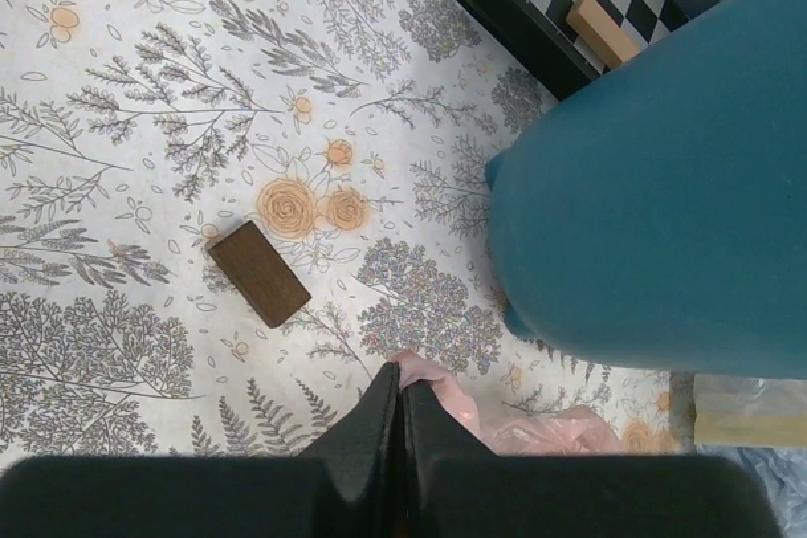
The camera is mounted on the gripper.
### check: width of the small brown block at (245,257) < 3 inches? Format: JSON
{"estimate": true}

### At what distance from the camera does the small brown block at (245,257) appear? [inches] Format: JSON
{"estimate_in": 13.0}

